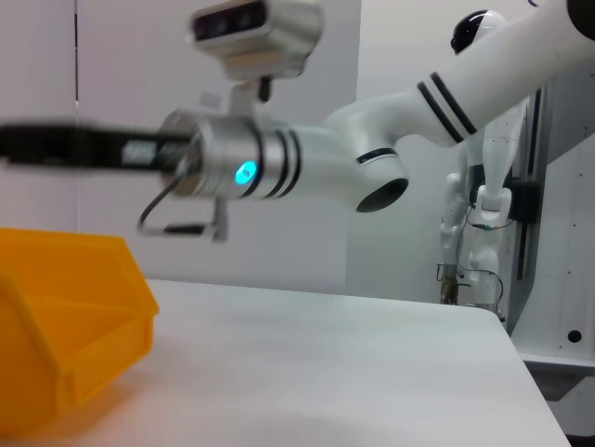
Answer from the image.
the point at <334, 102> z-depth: 758 millimeters
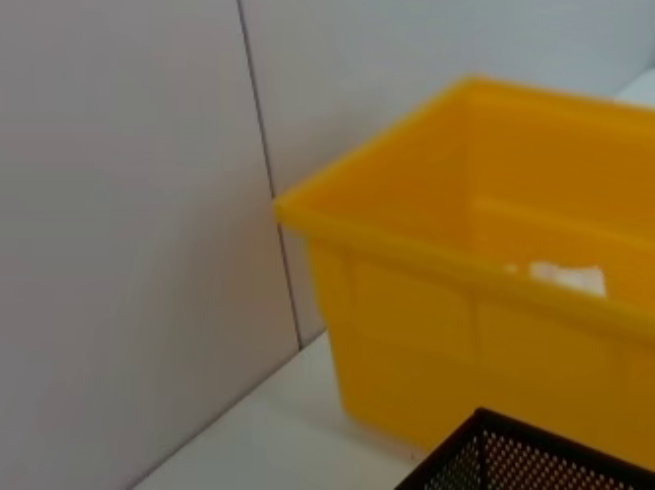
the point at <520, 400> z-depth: 452 millimeters
